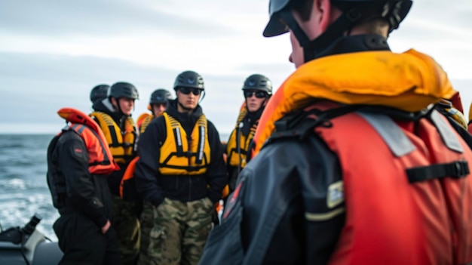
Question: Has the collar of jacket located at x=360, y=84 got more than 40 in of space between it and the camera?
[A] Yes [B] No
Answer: A

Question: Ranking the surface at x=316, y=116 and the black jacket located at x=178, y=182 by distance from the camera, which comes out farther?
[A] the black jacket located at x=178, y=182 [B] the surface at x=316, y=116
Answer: A

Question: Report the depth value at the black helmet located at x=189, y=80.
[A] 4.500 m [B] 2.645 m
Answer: A

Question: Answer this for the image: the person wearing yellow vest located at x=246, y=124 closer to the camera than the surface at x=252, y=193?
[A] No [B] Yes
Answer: A

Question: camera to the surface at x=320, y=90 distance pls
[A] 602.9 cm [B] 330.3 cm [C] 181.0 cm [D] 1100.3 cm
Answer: C

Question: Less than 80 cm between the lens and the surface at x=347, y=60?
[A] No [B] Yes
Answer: A

